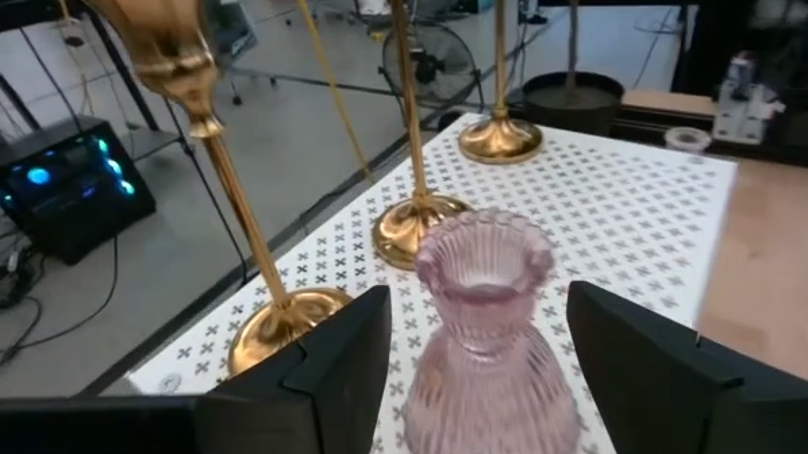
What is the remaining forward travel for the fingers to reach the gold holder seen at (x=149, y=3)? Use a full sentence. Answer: Ignoring sideways offset, the gold holder seen at (x=149, y=3) is ahead of the fingertips along the approach axis by 1.0 inches.
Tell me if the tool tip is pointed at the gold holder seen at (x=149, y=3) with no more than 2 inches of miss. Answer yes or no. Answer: no
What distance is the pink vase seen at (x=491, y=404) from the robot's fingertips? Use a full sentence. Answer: The pink vase seen at (x=491, y=404) lies roughly 2.0 inches from the fingertips.
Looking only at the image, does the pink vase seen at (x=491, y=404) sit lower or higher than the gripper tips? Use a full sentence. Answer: The pink vase seen at (x=491, y=404) is lower in the image.
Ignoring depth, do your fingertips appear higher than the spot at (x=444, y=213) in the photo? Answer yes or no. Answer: No.
